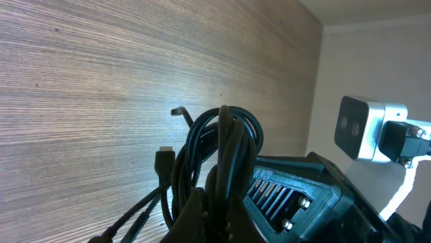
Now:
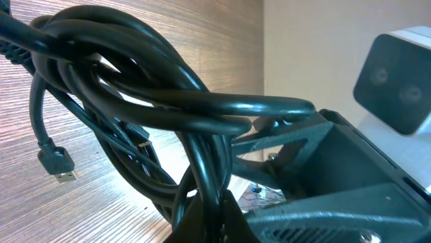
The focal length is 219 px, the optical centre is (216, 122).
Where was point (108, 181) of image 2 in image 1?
[135, 190]
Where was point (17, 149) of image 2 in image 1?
[76, 146]
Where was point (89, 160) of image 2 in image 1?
[125, 167]
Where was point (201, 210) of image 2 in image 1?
on the gripper
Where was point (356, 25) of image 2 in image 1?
[421, 87]
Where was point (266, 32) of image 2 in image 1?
[318, 81]
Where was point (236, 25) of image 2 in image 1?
[285, 71]
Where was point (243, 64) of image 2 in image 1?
[287, 109]
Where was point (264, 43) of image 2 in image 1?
[315, 91]
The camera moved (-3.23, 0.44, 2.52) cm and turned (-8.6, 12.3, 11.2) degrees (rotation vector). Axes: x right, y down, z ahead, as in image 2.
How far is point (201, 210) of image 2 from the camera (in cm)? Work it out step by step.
Same point in image 1: it moves with the camera, so can't triangulate
Depth ≈ 7.1 cm
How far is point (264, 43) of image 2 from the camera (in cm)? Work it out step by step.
Same point in image 1: (315, 91)
Lens distortion: small
Without the rotation = (315, 91) rotated by (8.6, -12.3, -11.2) degrees = (255, 46)
Disparity in x = 255 − 264 = -9 px, too small to triangulate
Depth ≈ 87.4 cm
